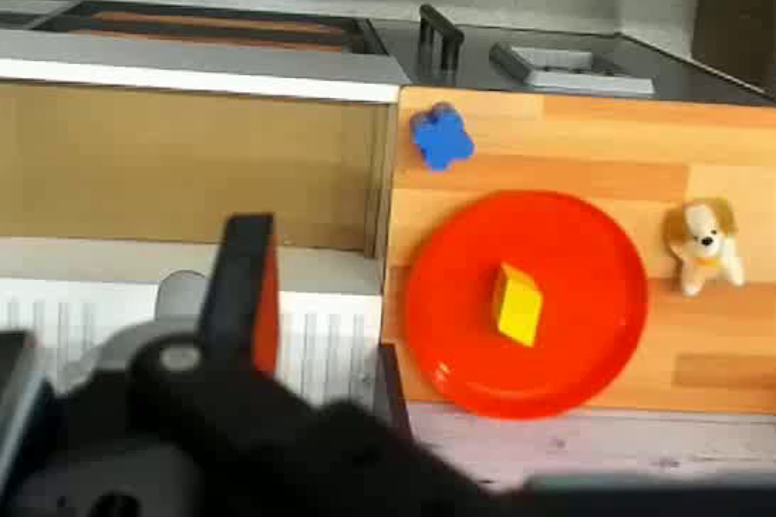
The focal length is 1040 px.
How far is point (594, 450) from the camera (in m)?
0.753
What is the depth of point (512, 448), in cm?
74.8
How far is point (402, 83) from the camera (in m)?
0.775
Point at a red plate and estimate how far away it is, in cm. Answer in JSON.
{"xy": [540, 233], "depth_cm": 76.7}
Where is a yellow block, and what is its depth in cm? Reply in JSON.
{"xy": [516, 290], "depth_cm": 73.5}
